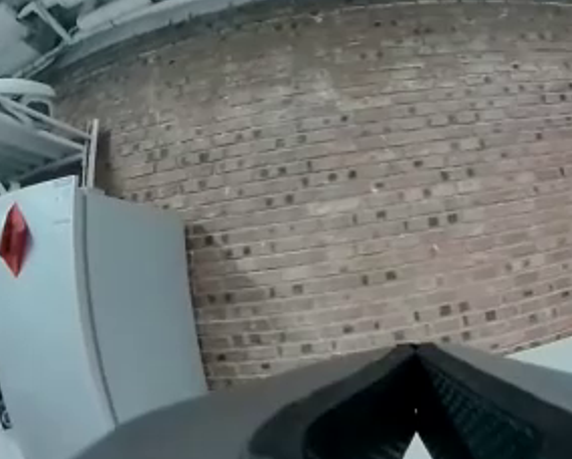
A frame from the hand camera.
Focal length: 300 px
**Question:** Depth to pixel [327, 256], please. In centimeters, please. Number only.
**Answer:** 119.1

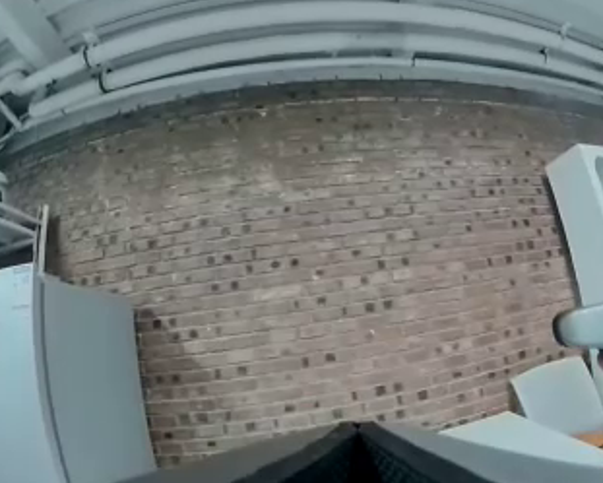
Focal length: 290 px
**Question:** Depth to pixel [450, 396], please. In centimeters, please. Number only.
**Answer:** 104.6

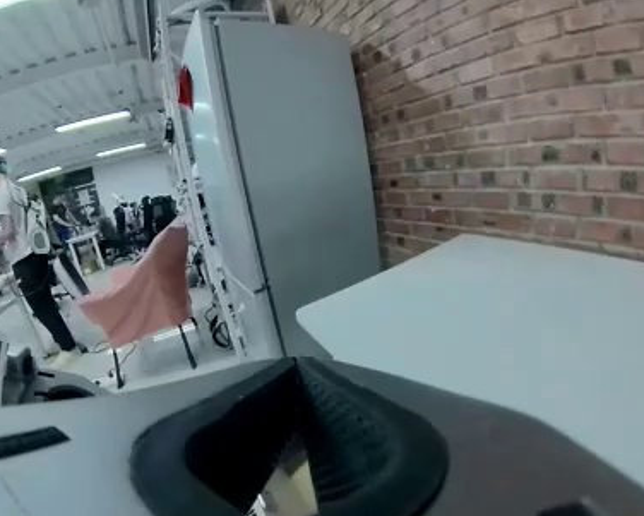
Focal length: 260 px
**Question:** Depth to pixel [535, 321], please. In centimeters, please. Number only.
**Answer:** 35.8

